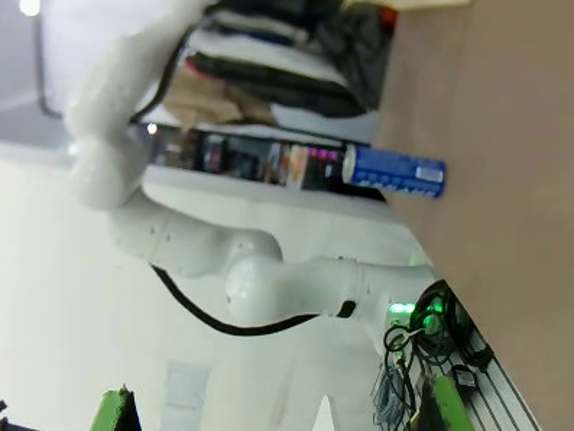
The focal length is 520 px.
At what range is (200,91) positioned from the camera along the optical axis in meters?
1.64

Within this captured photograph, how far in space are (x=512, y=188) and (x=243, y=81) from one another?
1195 millimetres

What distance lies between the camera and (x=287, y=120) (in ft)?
5.53

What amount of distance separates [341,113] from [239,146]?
0.62 meters

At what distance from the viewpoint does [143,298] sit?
170.3cm

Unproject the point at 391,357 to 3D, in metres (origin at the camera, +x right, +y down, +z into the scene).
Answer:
(0.191, 0.257, 0.938)

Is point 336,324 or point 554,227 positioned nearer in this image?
point 554,227

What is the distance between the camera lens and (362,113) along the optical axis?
1579 millimetres

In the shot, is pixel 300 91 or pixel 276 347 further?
pixel 276 347

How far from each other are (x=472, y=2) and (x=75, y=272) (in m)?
1.48

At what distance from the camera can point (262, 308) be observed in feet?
2.79

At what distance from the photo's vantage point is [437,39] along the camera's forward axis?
0.78 metres

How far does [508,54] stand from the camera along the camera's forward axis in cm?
55.0

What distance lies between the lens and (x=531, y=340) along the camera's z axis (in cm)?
43.2

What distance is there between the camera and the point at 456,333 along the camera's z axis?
2.692ft

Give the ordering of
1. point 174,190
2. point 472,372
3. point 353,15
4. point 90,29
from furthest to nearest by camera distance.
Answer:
point 90,29 > point 174,190 > point 353,15 > point 472,372

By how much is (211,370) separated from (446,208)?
1.29 m

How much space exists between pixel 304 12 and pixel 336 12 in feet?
0.34

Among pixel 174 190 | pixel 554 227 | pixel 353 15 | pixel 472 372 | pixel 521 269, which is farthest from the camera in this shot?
pixel 174 190

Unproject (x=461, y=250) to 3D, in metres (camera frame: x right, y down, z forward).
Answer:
(0.207, 0.041, 0.609)

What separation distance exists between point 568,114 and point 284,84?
1.21 metres

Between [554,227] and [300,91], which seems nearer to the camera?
[554,227]

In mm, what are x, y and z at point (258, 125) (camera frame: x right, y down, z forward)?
(-90, -286, 1678)
